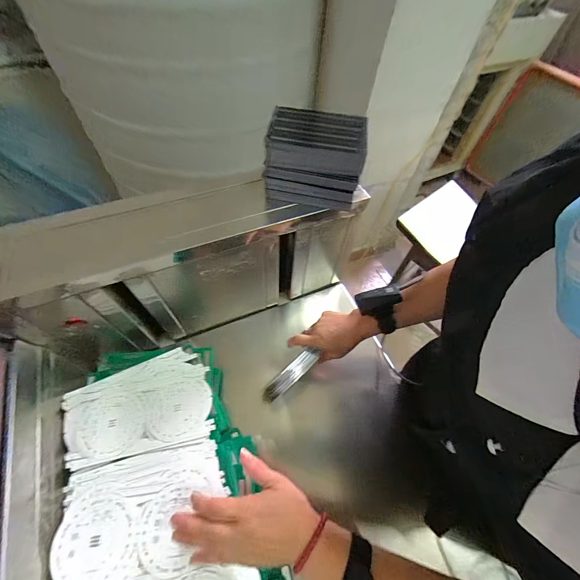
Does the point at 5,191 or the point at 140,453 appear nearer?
the point at 140,453

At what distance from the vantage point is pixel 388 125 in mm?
923

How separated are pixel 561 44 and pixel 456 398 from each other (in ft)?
6.123

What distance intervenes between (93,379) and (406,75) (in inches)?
41.29

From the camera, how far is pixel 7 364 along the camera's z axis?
39.8cm

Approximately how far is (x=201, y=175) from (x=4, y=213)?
0.991m

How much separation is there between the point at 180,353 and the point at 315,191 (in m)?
0.379

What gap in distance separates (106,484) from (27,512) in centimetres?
12.0

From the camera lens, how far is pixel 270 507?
0.316 meters

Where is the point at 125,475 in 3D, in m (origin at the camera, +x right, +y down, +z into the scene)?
(-0.234, 0.264, 0.402)

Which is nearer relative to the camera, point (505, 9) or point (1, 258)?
point (1, 258)

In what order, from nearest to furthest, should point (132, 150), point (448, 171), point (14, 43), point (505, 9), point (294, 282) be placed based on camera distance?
point (294, 282)
point (505, 9)
point (132, 150)
point (14, 43)
point (448, 171)

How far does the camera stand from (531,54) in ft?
4.314

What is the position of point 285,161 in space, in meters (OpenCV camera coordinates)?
(-0.006, -0.195, 0.430)

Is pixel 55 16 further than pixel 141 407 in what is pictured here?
Yes

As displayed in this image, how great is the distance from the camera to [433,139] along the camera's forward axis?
1.087 meters

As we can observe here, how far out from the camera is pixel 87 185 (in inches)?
54.01

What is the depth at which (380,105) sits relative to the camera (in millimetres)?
835

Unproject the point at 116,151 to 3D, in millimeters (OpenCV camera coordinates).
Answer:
(-628, -503, 1024)

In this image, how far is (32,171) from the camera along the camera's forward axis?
124.3cm

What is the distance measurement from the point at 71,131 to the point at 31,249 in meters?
1.132

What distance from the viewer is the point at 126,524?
0.367 m

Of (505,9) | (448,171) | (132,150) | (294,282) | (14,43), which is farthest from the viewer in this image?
(448,171)
